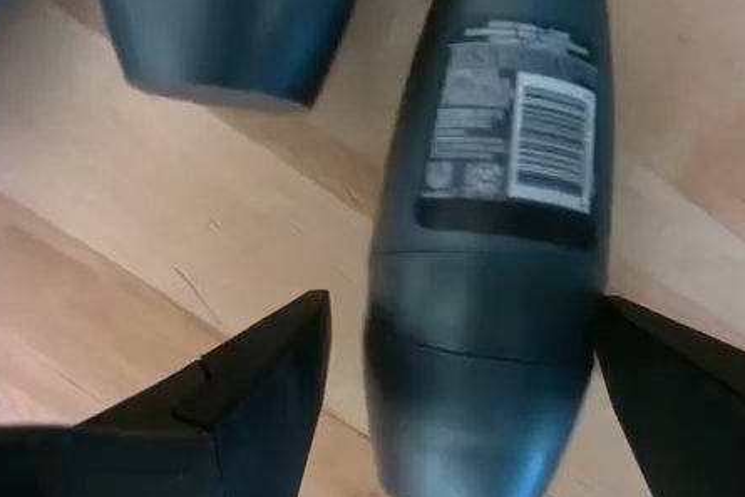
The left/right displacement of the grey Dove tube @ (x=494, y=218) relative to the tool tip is 0.3 cm to the right.
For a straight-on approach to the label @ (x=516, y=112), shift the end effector 0.7 cm to the right and 4.1 cm up.
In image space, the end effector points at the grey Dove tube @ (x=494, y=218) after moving up.
